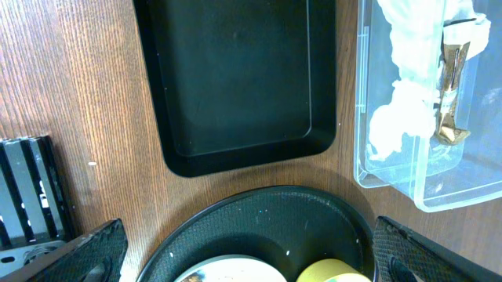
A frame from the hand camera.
The up/down move of the end effector in its own frame that lines it up with the small black tray near (241,54) is 1.4in up.
In this image, the small black tray near (241,54) sits on the gripper's left.
The along-axis distance from the fingertips to the small black tray near (241,54) works out to 8.8in.
